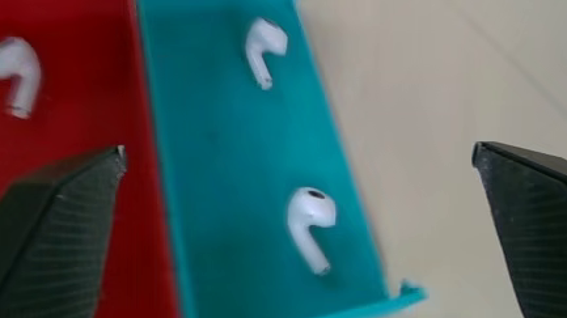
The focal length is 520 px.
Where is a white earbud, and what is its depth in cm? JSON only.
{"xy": [310, 206], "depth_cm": 19.6}
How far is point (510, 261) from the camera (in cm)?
9.1
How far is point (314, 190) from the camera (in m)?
0.204
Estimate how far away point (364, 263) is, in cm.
20.2
